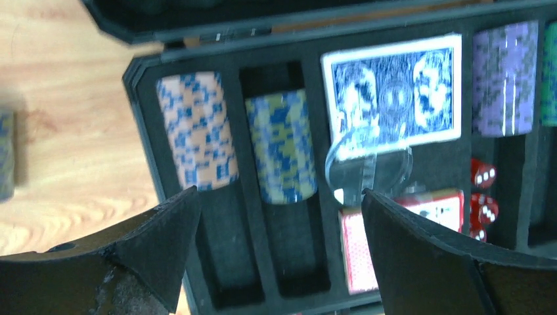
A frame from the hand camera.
> In this image, is the case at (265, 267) less than 0.12 meters from the tips of the fingers?
yep
